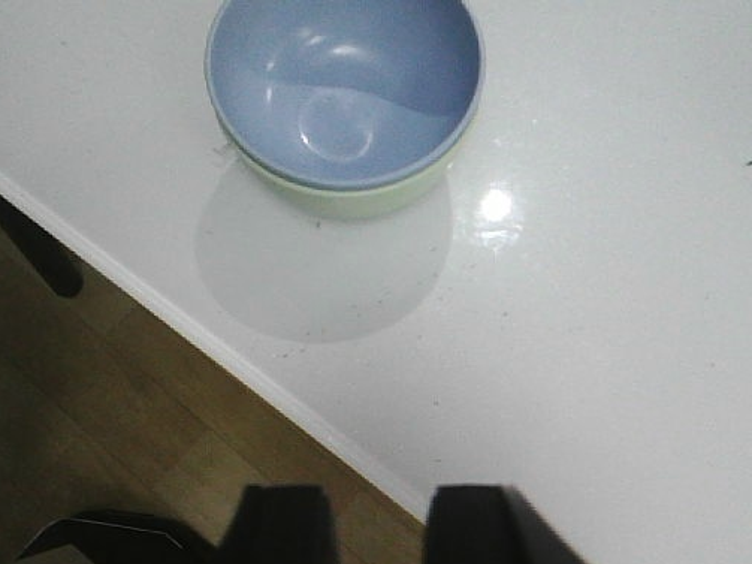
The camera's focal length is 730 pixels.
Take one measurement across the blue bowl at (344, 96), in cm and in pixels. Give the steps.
Real size ≈ 12.9 cm
Edge pixels: (211, 95), (476, 95)
Size in the image = 476 - 211 = 265 px
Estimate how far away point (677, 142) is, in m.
0.423
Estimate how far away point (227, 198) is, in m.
0.416
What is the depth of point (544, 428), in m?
0.362
